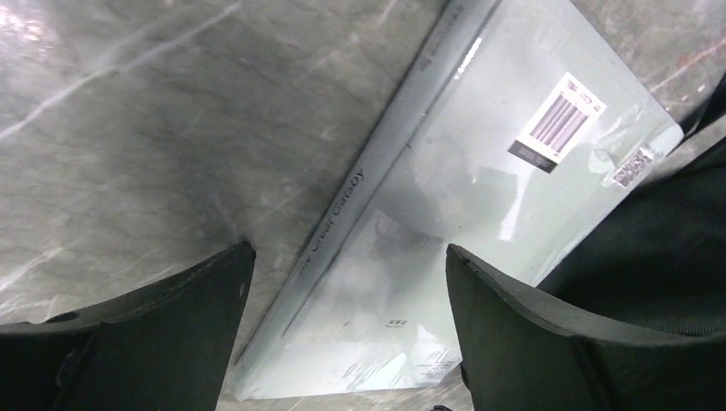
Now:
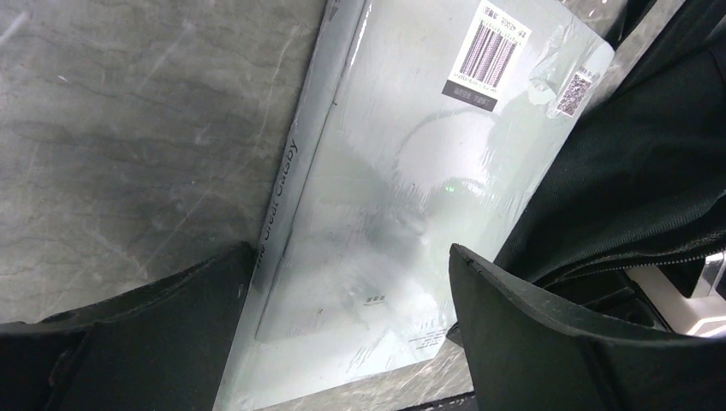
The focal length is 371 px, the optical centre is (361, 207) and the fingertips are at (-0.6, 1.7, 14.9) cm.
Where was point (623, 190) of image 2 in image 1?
[665, 269]
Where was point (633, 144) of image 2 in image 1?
[686, 228]
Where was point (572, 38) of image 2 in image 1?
[644, 117]
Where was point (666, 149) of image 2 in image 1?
[720, 242]
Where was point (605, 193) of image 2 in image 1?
[647, 267]
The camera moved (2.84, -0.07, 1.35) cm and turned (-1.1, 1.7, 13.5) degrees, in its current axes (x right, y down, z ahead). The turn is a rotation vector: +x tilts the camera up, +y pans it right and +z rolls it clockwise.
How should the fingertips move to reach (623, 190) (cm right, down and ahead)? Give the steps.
Match in image 1: (665, 269)
Lens distortion: small
With the camera's turn undone = (665, 269) rotated by (1.1, -1.7, -13.5) degrees = (652, 191)
Parallax in x = 652 − 623 = 29 px
Pixels from centre = 652 − 361 = 291 px
Depth = (focal length × move right − pixels from centre × move ahead) ÷ parallax = (371 × 2.84 − 291 × 1.35) ÷ 29 = (1053.64 − 392.85) ÷ 29 = 660.79 ÷ 29 = 22.8 cm
Right of the camera ≈ 16.4 cm
Down from the camera ≈ -1.1 cm
From the fingertips = (right, down, depth) − fingertips = (16.4, -1.1, 22.8) − (-0.6, 1.7, 14.9) = (17.0, -2.8, 7.9) cm
Between the fingers? no
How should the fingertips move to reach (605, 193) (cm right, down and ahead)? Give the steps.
Match in image 1: (647, 267)
Lens distortion: small
With the camera's turn undone = (647, 267) rotated by (1.1, -1.7, -13.5) degrees = (635, 193)
Parallax in x = 635 − 605 = 30 px
Pixels from centre = 635 − 361 = 274 px
Depth = (focal length × move right − pixels from centre × move ahead) ÷ parallax = (371 × 2.84 − 274 × 1.35) ÷ 30 = (1053.64 − 369.9) ÷ 30 = 683.74 ÷ 30 = 22.8 cm
Right of the camera ≈ 15.2 cm
Down from the camera ≈ -0.9 cm
From the fingertips = (right, down, depth) − fingertips = (15.2, -0.9, 22.8) − (-0.6, 1.7, 14.9) = (15.8, -2.6, 7.9) cm
Between the fingers? no
